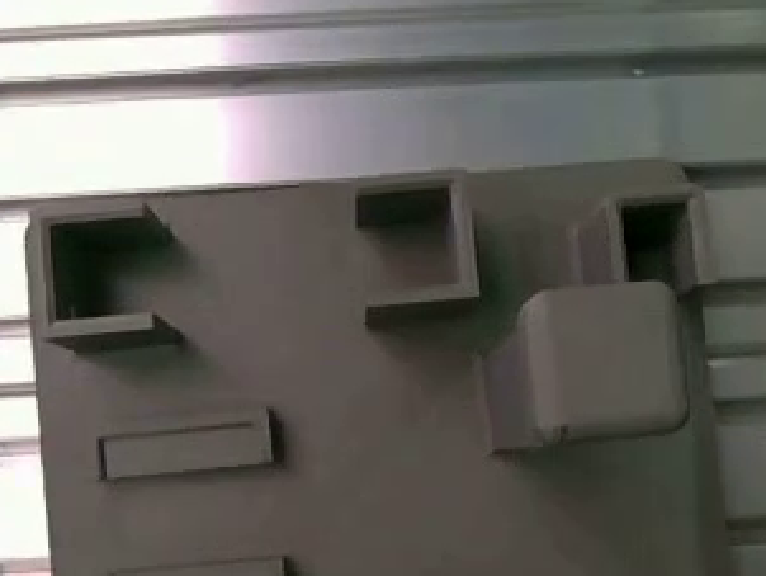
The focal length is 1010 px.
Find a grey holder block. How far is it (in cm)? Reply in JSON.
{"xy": [592, 361], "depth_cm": 18.7}
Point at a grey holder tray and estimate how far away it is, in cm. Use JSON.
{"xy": [384, 480], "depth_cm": 32.3}
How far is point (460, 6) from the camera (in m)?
0.34
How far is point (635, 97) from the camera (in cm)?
33.8
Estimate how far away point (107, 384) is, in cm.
32.3
